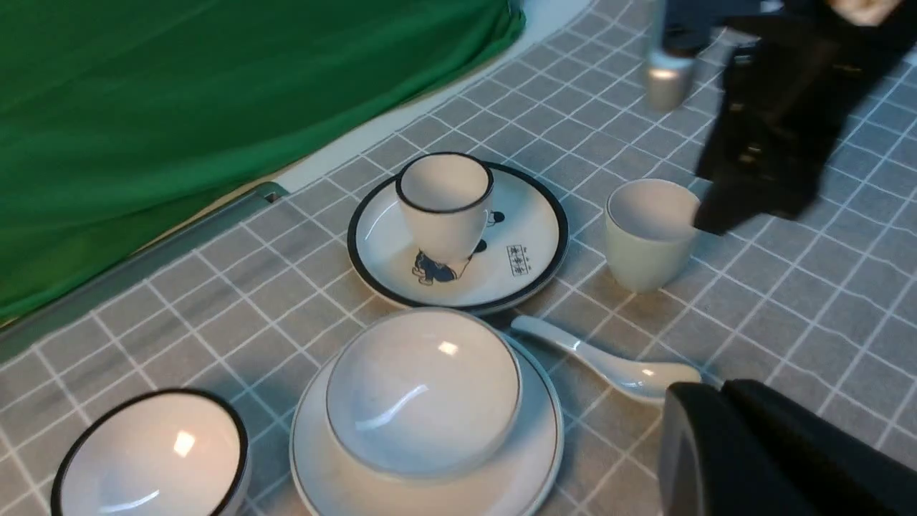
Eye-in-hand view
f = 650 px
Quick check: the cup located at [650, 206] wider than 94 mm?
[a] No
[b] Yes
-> a
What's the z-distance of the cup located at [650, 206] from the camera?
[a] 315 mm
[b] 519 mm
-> b
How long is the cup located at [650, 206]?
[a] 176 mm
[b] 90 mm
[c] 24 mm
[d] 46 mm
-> b
